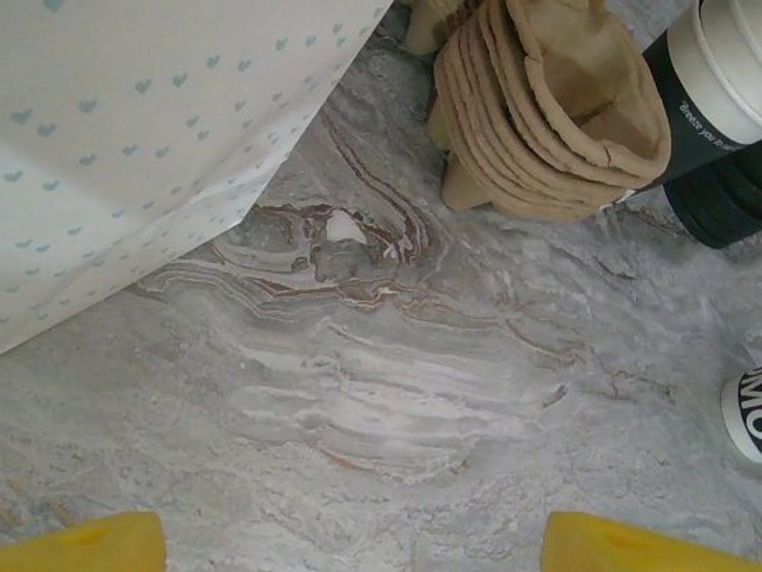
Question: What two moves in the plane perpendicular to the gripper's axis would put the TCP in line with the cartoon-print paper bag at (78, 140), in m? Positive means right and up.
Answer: [-0.052, 0.061]

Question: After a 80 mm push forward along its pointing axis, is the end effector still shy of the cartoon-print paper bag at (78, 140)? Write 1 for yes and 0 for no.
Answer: 0

